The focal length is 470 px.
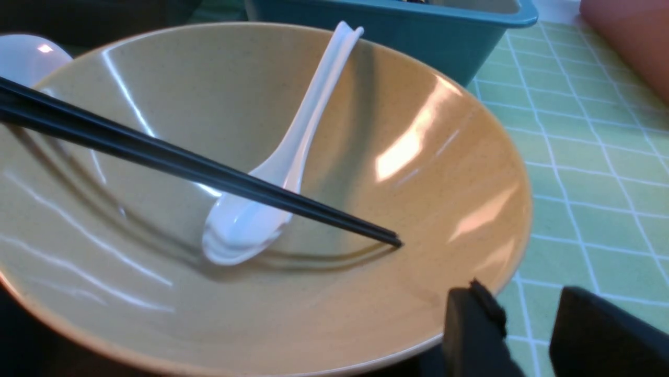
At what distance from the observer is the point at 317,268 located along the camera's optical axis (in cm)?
25.5

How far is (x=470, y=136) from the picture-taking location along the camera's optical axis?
0.818ft

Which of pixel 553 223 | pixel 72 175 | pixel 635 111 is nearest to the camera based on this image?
pixel 72 175

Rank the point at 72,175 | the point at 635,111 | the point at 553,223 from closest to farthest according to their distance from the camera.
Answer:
the point at 72,175 < the point at 553,223 < the point at 635,111

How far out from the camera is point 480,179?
23.5cm

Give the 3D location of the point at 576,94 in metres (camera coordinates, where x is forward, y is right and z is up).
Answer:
(0.427, 0.208, 0.092)

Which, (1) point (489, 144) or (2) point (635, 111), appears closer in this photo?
(1) point (489, 144)

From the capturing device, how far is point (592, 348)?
9.6 cm

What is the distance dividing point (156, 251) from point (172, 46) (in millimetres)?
122

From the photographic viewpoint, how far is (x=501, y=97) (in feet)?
1.359

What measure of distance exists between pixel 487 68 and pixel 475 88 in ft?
0.139

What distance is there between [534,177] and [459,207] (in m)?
0.129

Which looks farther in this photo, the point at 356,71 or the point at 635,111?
the point at 635,111

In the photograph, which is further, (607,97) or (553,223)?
(607,97)

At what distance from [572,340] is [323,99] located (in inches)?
8.04

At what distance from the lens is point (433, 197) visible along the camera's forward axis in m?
0.255

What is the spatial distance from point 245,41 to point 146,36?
0.184ft

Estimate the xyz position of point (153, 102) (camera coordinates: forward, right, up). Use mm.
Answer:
(275, -110, 55)

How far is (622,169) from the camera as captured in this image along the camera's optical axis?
351 mm

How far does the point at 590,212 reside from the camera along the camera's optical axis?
1.036 feet

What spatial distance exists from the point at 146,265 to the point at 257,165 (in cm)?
9.3

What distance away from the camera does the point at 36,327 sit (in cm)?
22.4

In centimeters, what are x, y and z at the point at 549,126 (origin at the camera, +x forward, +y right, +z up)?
(38.6, 16.7, 5.8)
